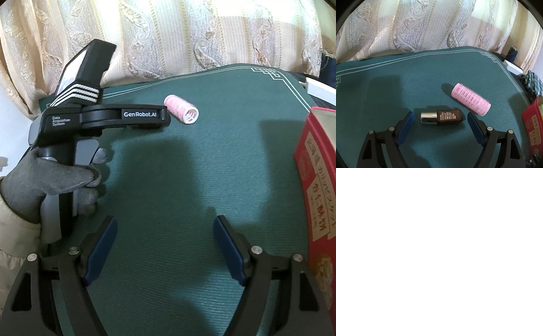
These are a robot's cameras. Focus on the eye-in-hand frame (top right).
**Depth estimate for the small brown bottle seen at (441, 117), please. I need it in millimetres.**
About 104 millimetres

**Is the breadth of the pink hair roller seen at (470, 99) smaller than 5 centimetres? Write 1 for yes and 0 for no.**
1

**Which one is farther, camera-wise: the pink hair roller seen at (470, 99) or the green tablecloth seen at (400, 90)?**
The green tablecloth

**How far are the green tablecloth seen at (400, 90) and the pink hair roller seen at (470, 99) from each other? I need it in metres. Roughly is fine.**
About 0.13 metres

